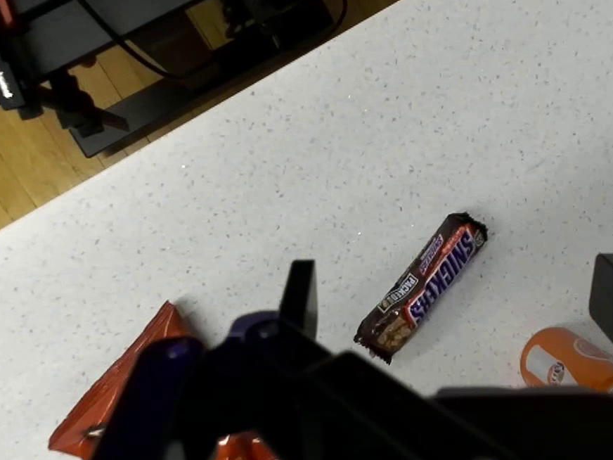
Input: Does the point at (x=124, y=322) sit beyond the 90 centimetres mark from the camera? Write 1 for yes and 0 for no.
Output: 0
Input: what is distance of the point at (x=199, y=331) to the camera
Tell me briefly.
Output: I'd say 39 centimetres.
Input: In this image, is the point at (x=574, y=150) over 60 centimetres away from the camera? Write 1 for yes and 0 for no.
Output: 0
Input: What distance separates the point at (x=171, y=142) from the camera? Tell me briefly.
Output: The point at (x=171, y=142) sits about 38 centimetres away.
